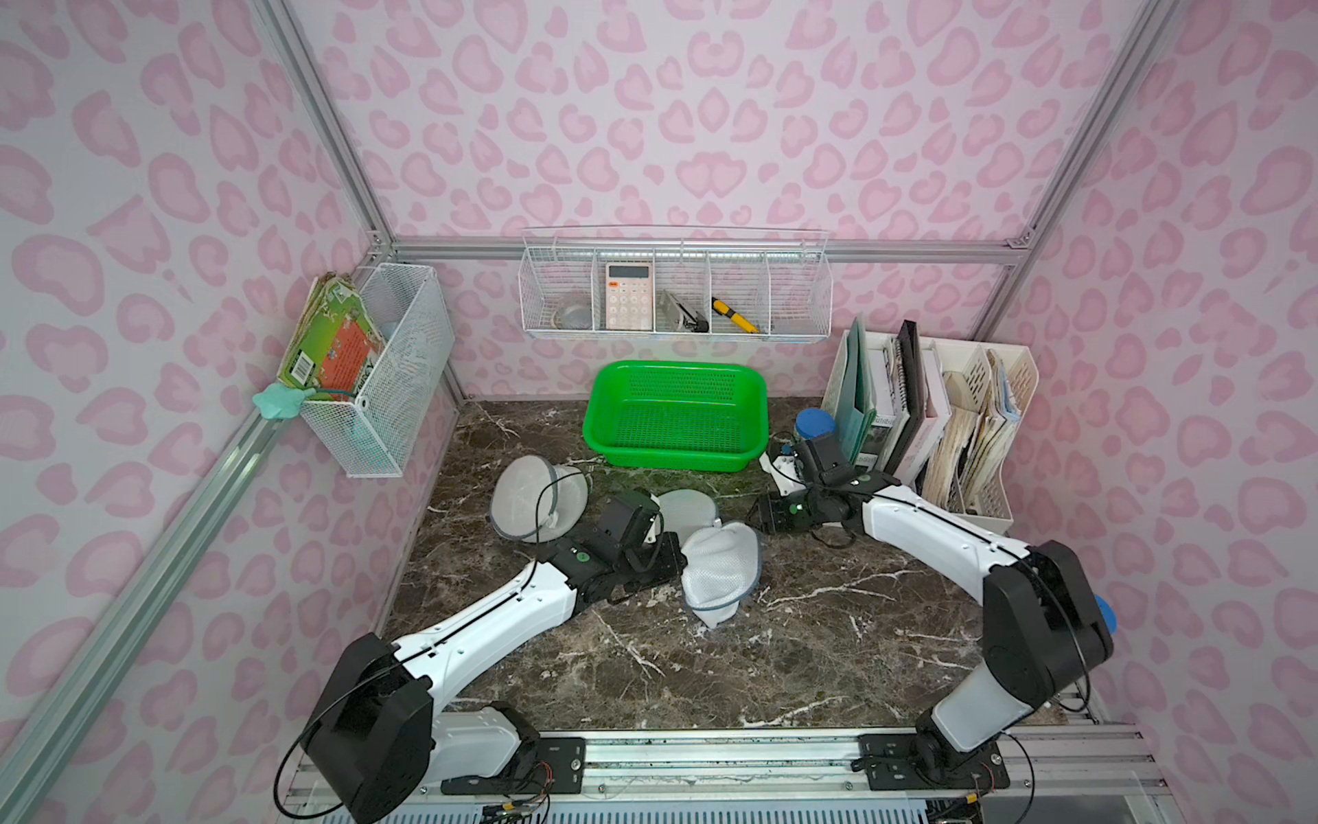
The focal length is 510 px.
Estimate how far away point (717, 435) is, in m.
1.16
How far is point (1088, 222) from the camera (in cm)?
85.8
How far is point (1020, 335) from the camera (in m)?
1.03
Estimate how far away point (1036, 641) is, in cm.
45.3
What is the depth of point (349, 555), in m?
0.88
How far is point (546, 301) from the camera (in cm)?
104.2
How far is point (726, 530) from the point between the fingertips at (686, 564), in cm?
12.6
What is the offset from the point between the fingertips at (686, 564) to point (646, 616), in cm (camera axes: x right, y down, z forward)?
-6.8, 10.8, 7.1
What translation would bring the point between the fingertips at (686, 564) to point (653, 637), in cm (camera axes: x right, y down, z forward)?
-5.5, 13.7, 4.9
